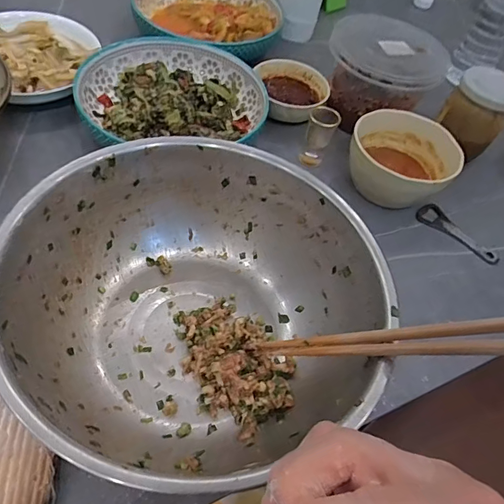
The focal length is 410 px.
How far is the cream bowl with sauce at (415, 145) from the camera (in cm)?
47.2
